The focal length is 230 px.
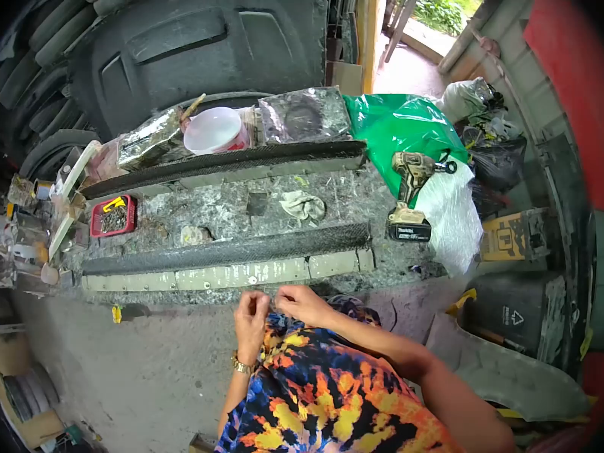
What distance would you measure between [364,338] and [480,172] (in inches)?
57.51

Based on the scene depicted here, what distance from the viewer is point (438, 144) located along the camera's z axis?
595 mm

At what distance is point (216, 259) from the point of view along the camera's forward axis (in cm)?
58.4

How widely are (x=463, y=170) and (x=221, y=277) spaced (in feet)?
2.598

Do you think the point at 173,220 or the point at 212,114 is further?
the point at 173,220

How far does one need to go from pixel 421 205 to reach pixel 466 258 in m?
0.235

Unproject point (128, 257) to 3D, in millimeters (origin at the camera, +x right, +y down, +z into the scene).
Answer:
(-553, 96, 581)

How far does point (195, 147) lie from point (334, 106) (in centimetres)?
40.8

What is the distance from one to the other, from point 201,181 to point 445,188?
2.393 feet

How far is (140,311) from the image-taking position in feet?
2.742

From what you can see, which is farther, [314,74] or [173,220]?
[314,74]

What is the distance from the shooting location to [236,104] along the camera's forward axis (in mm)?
1389

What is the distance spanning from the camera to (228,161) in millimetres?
596

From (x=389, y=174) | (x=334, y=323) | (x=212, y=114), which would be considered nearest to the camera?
(x=334, y=323)

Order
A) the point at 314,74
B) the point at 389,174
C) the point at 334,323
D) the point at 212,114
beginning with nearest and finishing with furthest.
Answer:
1. the point at 334,323
2. the point at 212,114
3. the point at 389,174
4. the point at 314,74

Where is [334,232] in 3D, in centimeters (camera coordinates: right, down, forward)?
(8.3, 1.6, 58.0)

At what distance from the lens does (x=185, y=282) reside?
55.6 cm

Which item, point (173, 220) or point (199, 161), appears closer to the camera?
point (199, 161)

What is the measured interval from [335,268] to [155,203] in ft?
2.046

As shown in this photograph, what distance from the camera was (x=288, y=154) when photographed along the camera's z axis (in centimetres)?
58.7

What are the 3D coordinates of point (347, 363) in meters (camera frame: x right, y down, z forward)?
(0.069, 0.210, 0.305)

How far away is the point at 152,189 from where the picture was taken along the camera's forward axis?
0.637m

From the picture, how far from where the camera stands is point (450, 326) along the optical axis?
4.110 feet
